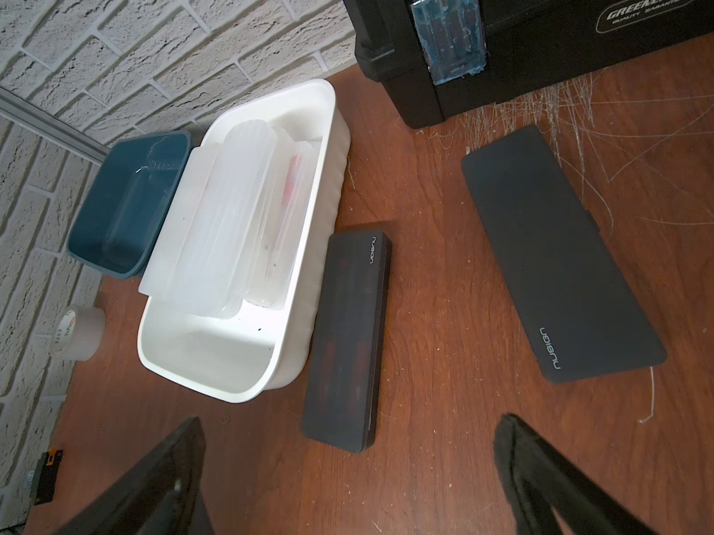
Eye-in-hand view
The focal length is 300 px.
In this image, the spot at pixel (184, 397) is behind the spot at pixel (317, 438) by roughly 13.5 cm.
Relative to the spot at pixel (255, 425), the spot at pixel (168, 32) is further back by 11.6 cm.
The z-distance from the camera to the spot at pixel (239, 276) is 31.0 cm.
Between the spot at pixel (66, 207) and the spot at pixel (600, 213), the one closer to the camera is the spot at pixel (600, 213).
